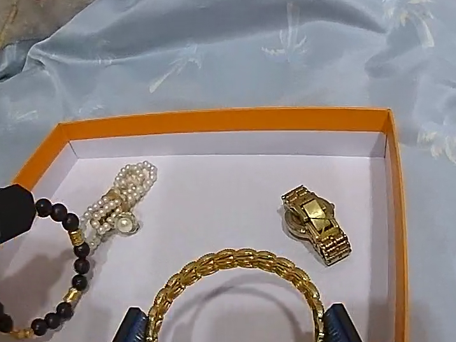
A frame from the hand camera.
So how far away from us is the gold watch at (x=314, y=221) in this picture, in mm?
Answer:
approximately 167 mm
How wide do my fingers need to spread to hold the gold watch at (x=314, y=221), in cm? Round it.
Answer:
approximately 2 cm
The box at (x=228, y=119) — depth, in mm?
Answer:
approximately 209 mm
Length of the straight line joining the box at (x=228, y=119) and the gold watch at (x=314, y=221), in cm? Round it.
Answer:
approximately 8 cm
